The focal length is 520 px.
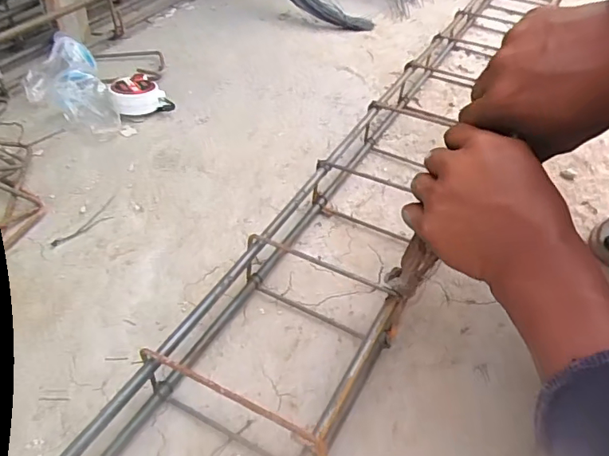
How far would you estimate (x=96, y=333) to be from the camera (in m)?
0.448

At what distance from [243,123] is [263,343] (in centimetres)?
35.8

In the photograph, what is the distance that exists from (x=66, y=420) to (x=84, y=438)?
8.4cm

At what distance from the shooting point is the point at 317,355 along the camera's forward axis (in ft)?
1.484

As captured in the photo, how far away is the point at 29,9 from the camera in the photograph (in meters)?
0.776

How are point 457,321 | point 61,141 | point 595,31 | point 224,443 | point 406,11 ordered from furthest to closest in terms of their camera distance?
1. point 406,11
2. point 61,141
3. point 457,321
4. point 224,443
5. point 595,31

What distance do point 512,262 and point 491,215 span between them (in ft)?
0.112

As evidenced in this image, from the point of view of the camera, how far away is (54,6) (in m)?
0.763

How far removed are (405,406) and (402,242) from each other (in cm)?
19.8

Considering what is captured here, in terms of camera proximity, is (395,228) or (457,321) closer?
(457,321)

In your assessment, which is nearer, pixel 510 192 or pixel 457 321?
pixel 510 192

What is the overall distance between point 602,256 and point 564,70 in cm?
28.8

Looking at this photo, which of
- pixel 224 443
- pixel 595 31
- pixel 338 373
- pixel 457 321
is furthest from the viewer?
pixel 457 321

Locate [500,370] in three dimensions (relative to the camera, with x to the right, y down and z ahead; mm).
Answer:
(170, 123, 451)

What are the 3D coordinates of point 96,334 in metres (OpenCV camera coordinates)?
(-0.179, 0.092, 0.448)

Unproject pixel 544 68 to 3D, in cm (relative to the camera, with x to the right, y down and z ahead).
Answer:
(16.0, -10.7, 34.7)

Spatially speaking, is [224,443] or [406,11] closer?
[224,443]

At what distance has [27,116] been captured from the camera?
69.1 cm

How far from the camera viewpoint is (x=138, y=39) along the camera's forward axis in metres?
0.880

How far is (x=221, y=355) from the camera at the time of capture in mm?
446

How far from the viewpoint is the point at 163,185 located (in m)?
0.605

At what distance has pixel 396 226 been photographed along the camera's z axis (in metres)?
0.581

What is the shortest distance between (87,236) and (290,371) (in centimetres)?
25.8
